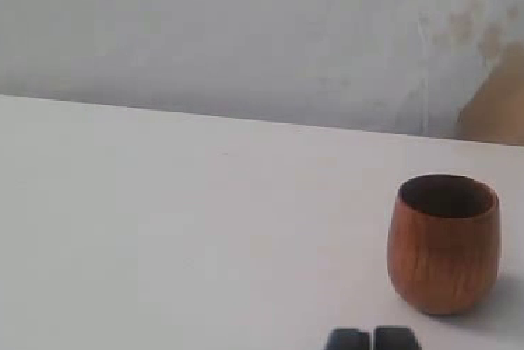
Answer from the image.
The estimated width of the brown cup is 7 centimetres.
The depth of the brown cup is 42 centimetres.
